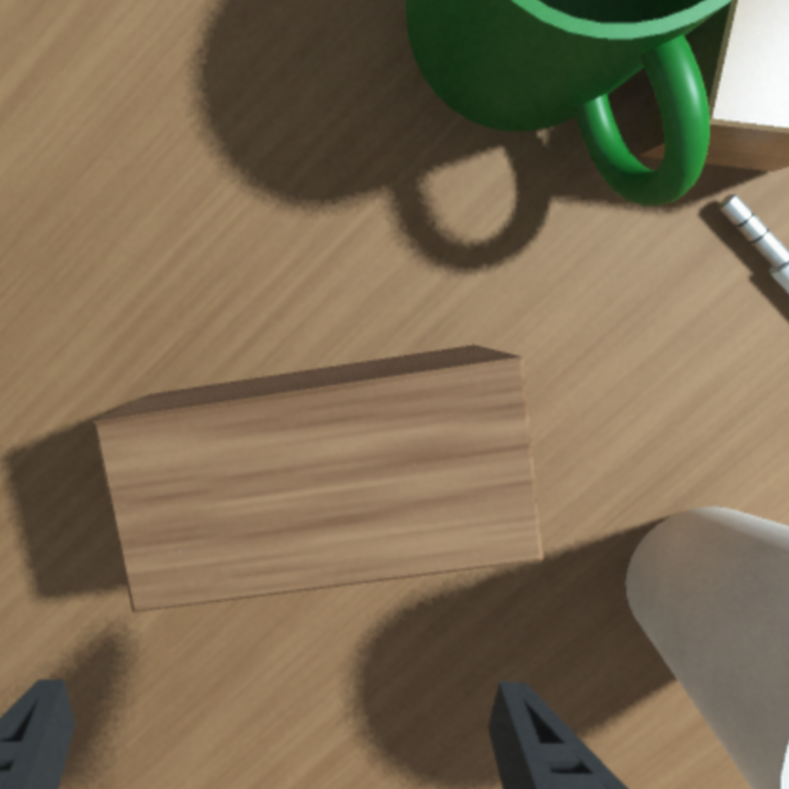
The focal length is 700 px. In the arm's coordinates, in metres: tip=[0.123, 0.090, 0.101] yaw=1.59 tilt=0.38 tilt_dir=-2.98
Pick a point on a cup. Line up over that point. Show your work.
Cup: pixel (774, 669)
Where the gripper would land: (297, 571)
Offset right in the image ≈ 0.115 m
Offset up in the image ≈ -0.009 m
Image right, in the arm's axes = (cos(yaw), sin(yaw)) = (cos(1.59), sin(1.59)) = (-0.019, 1.000)
Image up, in the arm's axes = (-sin(yaw), cos(yaw)) = (-1.000, -0.019)
Move = offset right × image right + offset up × image up = 0.115 × (-0.019, 1.000) + (-0.009) × (-1.000, -0.019) = (0.007, 0.115) m
Goal = tip + move = (0.123, 0.090) + (0.007, 0.115) = (0.130, 0.205) m
Distance to move = √(0.007² + 0.115²) = 0.115 m
Lined up already (within 0.02 m)? 0.115 ≥ 0.02, so no
